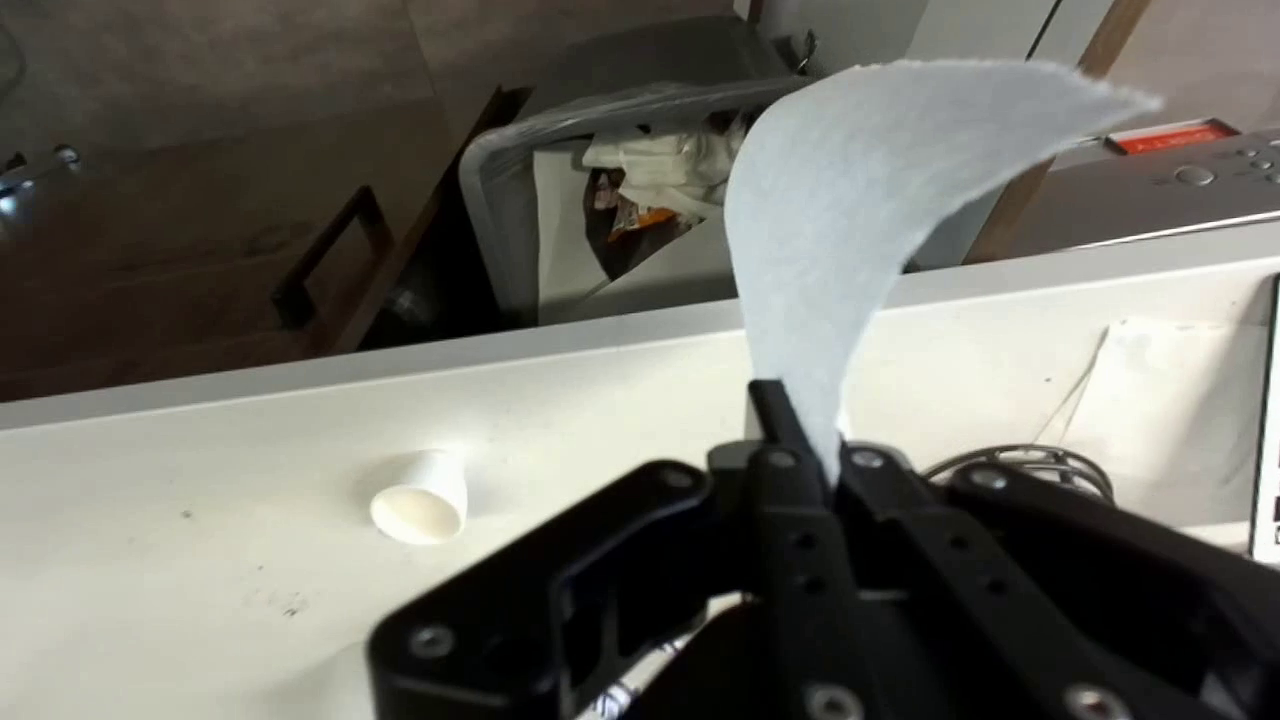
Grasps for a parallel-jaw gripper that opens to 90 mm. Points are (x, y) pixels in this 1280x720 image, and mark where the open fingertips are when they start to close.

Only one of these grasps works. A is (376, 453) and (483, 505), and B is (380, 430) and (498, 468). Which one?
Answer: A

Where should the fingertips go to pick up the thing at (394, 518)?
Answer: [[370, 467], [484, 500]]

